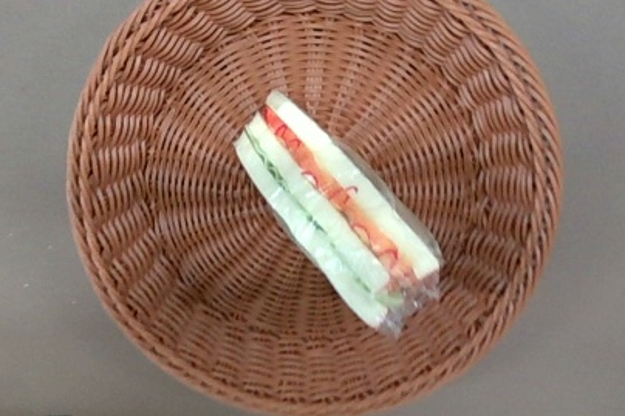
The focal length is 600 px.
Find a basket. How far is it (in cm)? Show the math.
Location: (395, 56)
Edges: (68, 176), (560, 176)
Apparent size = 560 - 68 = 492 px
True size ≈ 28.7 cm
Depth = focal length · true size / apparent size = 600 · 28.7 / 492 = 35.0 cm
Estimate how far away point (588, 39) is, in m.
0.376
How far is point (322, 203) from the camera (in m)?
0.321
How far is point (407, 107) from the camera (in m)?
0.376
